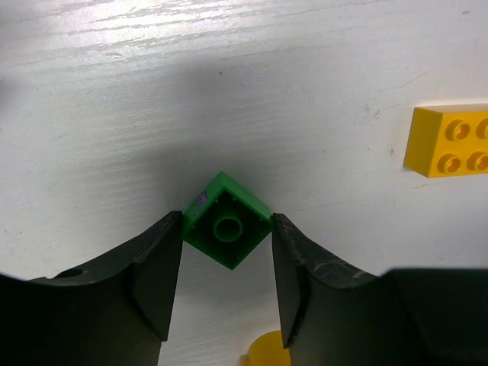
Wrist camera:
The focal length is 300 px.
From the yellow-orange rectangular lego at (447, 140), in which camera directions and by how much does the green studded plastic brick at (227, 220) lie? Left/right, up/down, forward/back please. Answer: 103 mm left / 38 mm down / 10 mm forward
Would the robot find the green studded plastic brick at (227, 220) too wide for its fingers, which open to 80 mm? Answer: no
